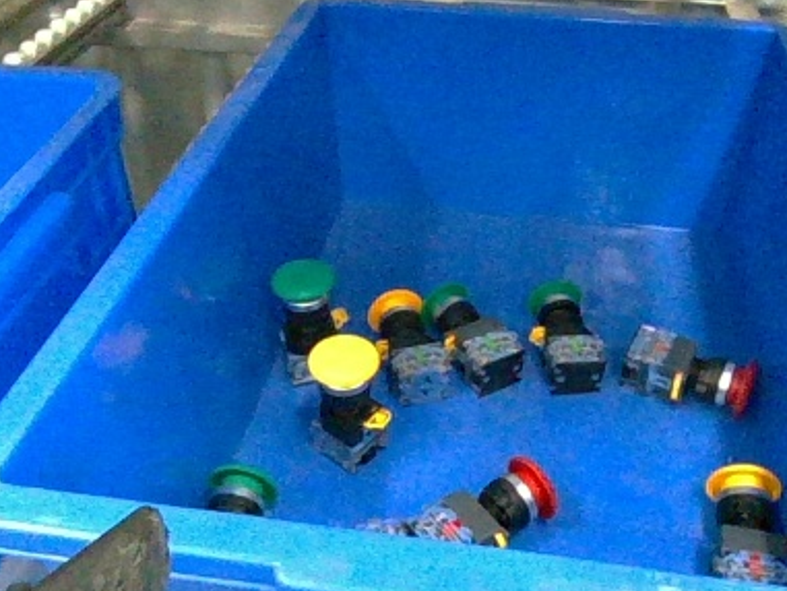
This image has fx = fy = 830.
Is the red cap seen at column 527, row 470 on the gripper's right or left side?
right
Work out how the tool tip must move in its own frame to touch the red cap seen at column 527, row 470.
1.9 inches to the right, 8.2 inches down and 11.1 inches forward
